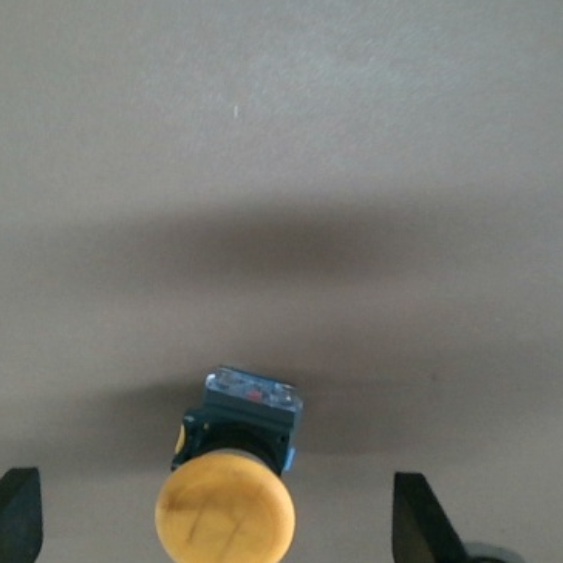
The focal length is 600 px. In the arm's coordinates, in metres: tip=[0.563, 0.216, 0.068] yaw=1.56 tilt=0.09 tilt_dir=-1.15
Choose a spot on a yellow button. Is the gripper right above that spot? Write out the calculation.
Yellow button: at (225, 515)
Going straight down, the gripper lands at: (222, 487)
Gap right in the picture ≈ 0.001 m
Gap up in the picture ≈ -0.008 m
Picture right, in the arm's axes = (cos(yaw), sin(yaw)) = (cos(1.56), sin(1.56)) = (0.011, 1.000)
Picture up, in the arm's axes = (-sin(yaw), cos(yaw)) = (-1.000, 0.011)
Move = gap right · picture right + gap up · picture up = 0.001 · (0.011, 1.000) + (-0.008) · (-1.000, 0.011) = (0.008, 0.001) m
Goal = tip + move = (0.563, 0.216) + (0.008, 0.001) = (0.571, 0.217) m
Distance to move = √(0.008² + 0.001²) = 0.008 m
Lined up (within 0.02 m)? 0.008 < 0.02, so yes
